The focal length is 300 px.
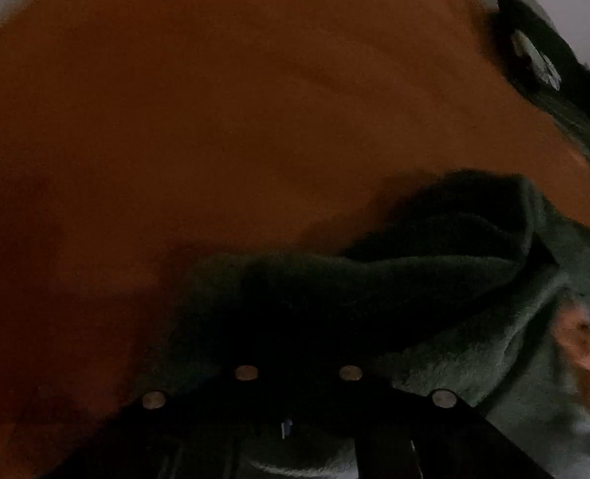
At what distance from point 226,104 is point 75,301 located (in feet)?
0.508

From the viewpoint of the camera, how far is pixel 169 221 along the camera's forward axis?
0.509 ft

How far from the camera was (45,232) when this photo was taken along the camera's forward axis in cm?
13.5

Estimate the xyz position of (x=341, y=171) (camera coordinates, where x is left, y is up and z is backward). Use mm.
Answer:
(-30, 44, -190)

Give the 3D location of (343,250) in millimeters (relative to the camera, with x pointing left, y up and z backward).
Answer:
(-28, -7, -173)

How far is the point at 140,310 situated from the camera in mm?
138

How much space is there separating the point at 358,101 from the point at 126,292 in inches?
8.14

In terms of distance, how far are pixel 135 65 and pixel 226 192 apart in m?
0.136

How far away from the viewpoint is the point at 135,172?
0.158 meters

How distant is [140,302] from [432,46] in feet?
1.261

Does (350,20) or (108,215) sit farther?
(350,20)

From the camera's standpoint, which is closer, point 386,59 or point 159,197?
point 159,197

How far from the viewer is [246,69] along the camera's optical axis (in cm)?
20.0

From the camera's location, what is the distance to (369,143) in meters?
0.204

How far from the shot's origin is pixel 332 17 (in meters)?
0.249

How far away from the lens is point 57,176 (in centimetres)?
14.5

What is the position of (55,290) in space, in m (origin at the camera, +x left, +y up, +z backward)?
(0.133, -0.029, -0.128)

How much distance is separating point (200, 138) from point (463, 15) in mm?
513

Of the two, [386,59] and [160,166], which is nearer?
[160,166]

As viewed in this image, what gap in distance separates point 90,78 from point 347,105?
203 mm

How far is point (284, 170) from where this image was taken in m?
0.181
